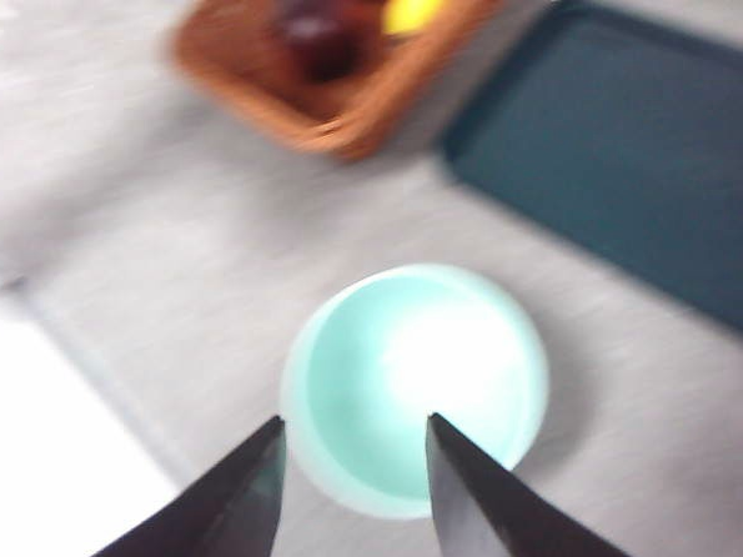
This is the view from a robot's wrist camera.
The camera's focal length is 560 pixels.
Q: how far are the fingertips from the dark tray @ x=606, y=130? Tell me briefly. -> roughly 29.6 cm
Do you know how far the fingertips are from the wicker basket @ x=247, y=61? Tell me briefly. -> 39.9 cm.
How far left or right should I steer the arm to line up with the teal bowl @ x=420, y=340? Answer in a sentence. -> It's 3.9 cm to the right.
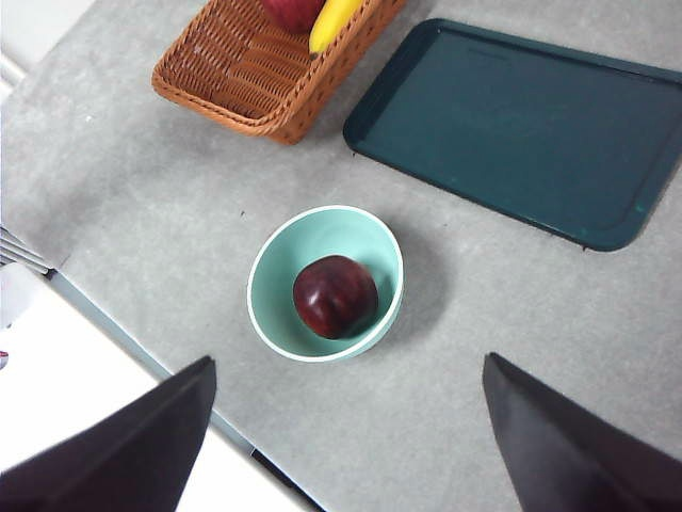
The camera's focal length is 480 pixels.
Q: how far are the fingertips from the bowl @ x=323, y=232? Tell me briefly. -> roughly 27.5 cm
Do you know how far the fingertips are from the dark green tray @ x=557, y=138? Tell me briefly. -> 33.7 cm.
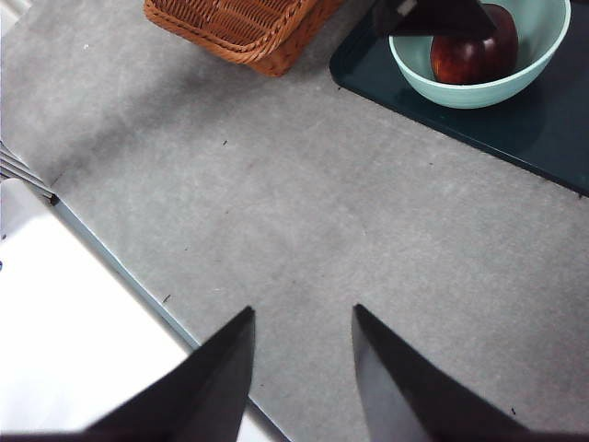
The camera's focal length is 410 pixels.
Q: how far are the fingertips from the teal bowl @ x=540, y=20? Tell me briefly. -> roughly 30.1 cm
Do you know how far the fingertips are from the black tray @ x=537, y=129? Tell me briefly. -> 27.1 cm.
